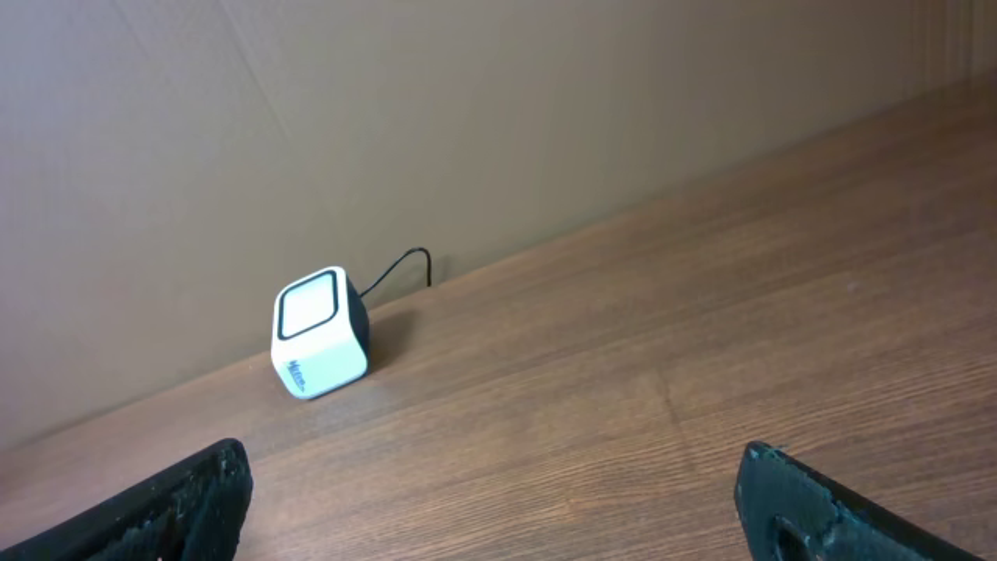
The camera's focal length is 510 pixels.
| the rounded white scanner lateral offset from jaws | 0.17m to the left. |
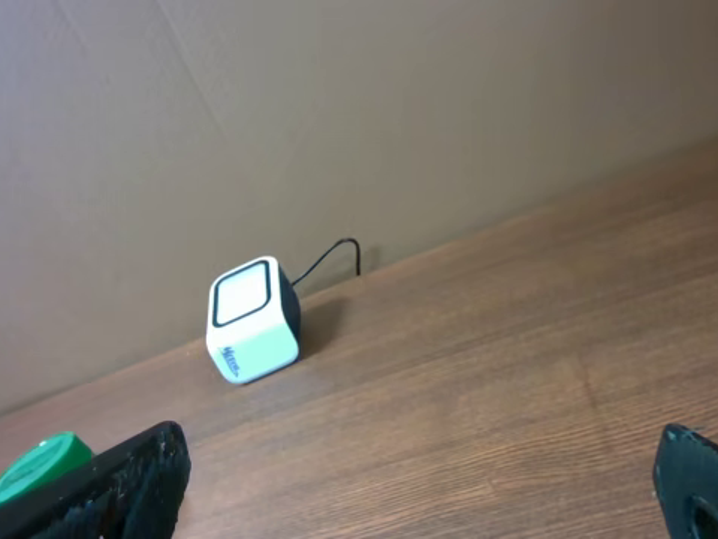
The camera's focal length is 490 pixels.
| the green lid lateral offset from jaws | 0.28m to the left. |
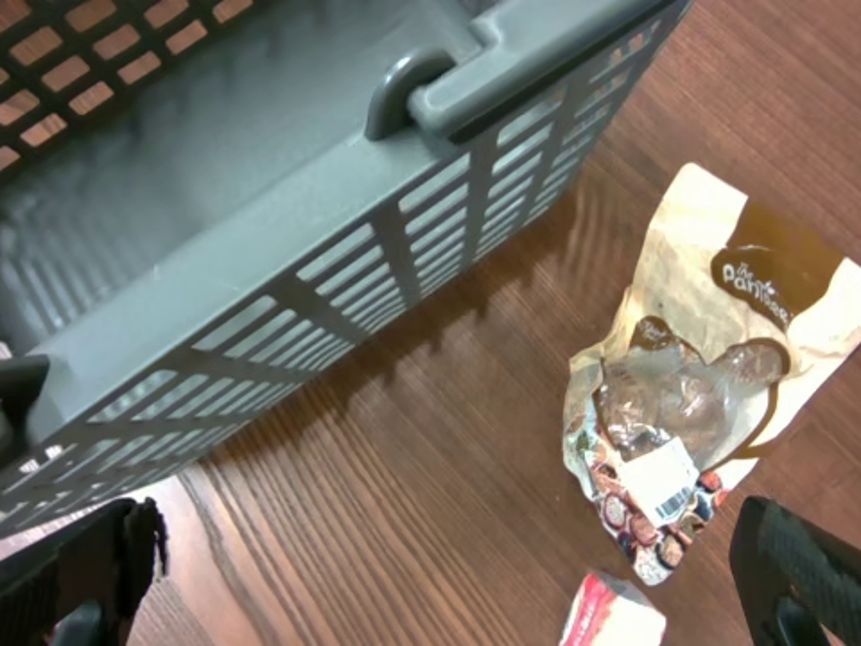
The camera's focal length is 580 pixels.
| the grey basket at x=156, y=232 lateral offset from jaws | 0.18m to the left. |
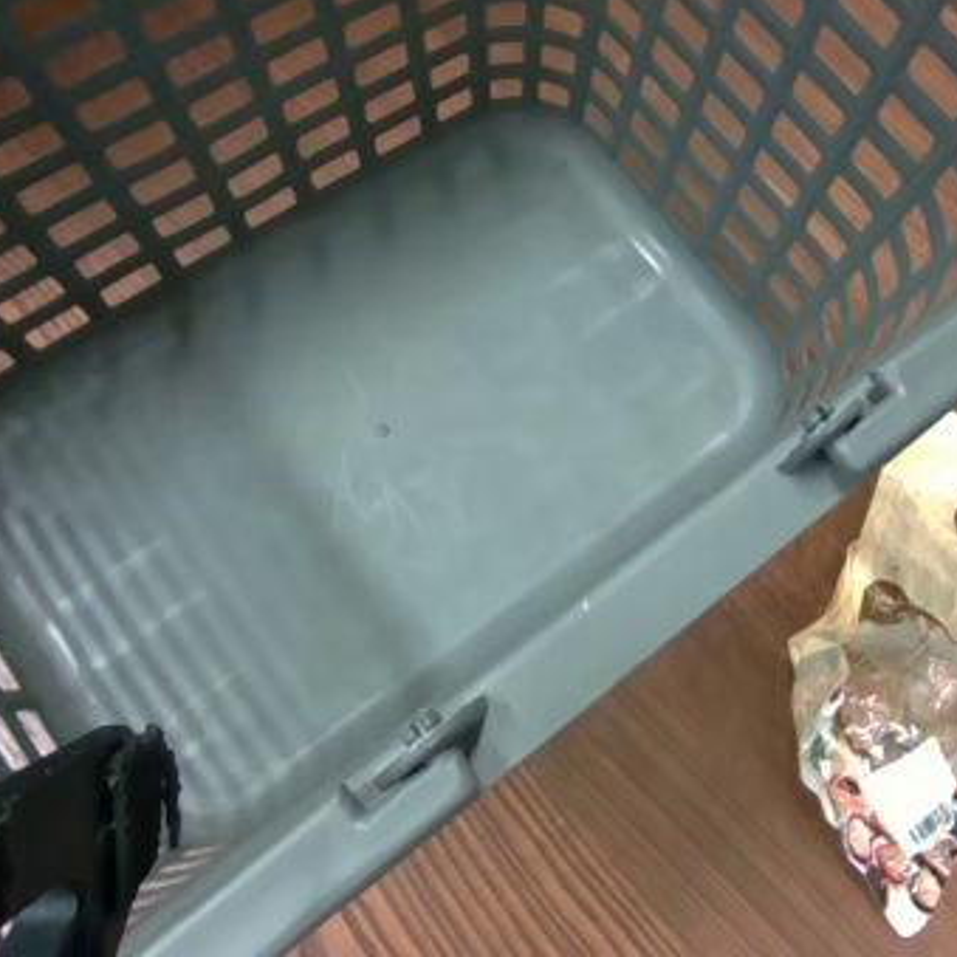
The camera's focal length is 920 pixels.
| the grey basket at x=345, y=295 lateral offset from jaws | 0.13m to the left. |
